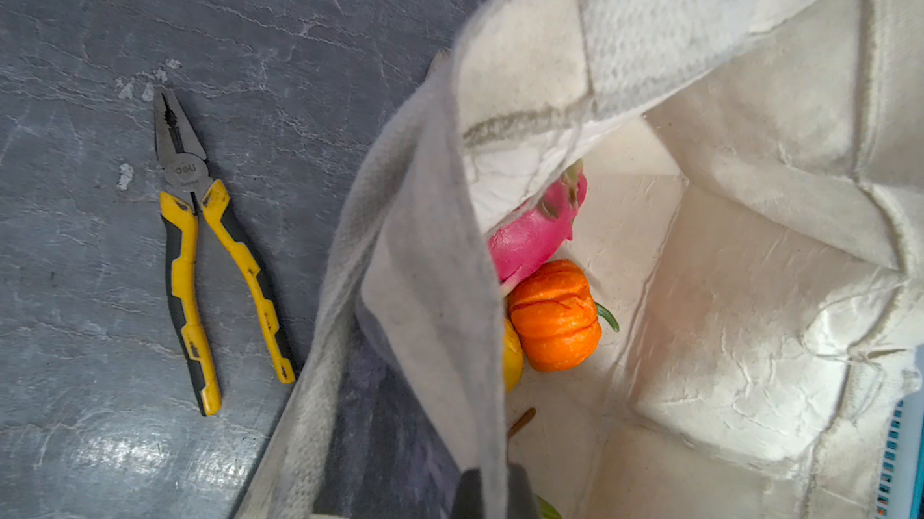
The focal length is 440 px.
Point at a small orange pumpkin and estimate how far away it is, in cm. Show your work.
Position in the image: (553, 313)
Endpoints: (517, 332), (593, 301)
Size in the image = √((593 - 517)² + (332 - 301)²) = 82 px
True size ≈ 5.5 cm
Distance = focal length · true size / size in the image = 440 · 5.5 / 82 = 29.5 cm
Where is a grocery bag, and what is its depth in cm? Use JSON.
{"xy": [787, 248], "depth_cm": 22.9}
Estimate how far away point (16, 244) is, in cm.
23.3
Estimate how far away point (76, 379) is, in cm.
24.3
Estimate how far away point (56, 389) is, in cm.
24.0
